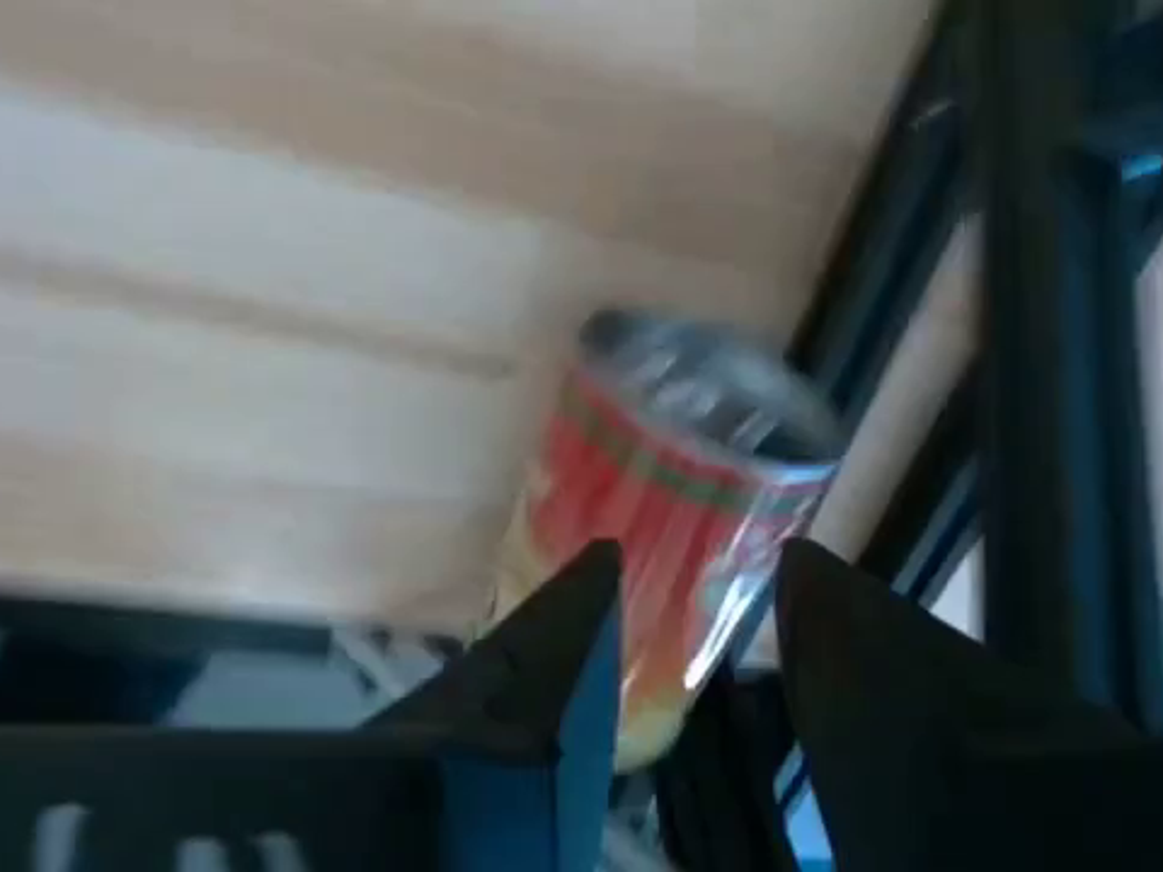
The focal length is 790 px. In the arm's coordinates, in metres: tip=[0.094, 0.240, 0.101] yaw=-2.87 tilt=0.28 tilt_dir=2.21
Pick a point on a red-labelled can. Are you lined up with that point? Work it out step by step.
Red-labelled can: at (677, 524)
Where the gripper would land: (625, 255)
Gap right in the picture ≈ 0.006 m
Gap up in the picture ≈ -0.040 m
Picture right, in the arm's axes = (cos(yaw), sin(yaw)) = (cos(-2.87), sin(-2.87)) = (-0.963, -0.268)
Picture up, in the arm's axes = (-sin(yaw), cos(yaw)) = (0.268, -0.963)
Move = gap right × picture right + gap up × picture up = 0.006 × (-0.963, -0.268) + (-0.040) × (0.268, -0.963) = (-0.016, 0.037) m
Target = tip + move = (0.094, 0.240) + (-0.016, 0.037) = (0.078, 0.277) m
Length of the move = √((-0.016)² + 0.037²) = 0.040 m
Lined up (within 0.02 m)? 0.040 ≥ 0.02, so no
